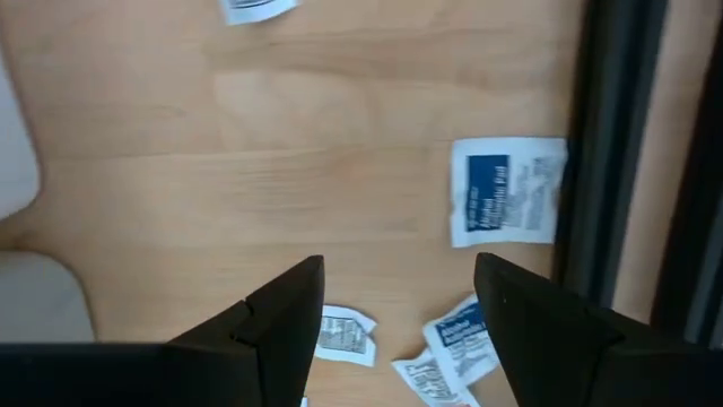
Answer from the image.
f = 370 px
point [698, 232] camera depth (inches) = 6
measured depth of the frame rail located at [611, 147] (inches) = 6
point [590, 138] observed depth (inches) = 6
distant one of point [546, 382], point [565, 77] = point [565, 77]
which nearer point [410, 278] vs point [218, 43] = point [218, 43]
